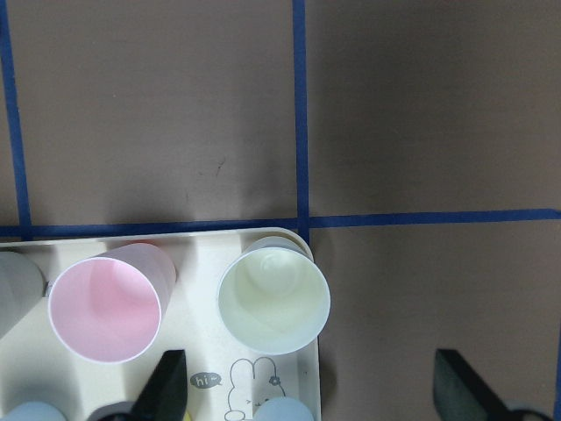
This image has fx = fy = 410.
1. How much further along its pointing direction must the tool tip go to reach the level of the tray at [232, 379]? (Unit: centimetres)
20.2 centimetres
2. With respect to the gripper, is the tray at [232, 379] located on the left or on the right?
left
3. Up or down, and how much, to bring the fingers in line with the tray at [232, 379] in the wrist camera picture? (Unit: centimetres)
12.1 centimetres down
